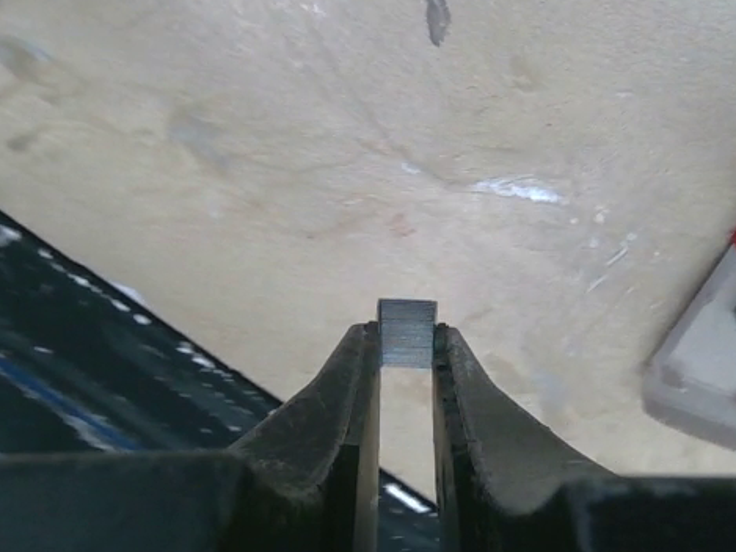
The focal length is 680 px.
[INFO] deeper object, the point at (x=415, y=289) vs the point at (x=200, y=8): point at (x=415, y=289)
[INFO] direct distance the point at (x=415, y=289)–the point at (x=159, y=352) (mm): 99
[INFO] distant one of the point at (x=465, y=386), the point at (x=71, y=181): point at (x=71, y=181)
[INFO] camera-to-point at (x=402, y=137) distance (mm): 184
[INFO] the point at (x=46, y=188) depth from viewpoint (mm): 224
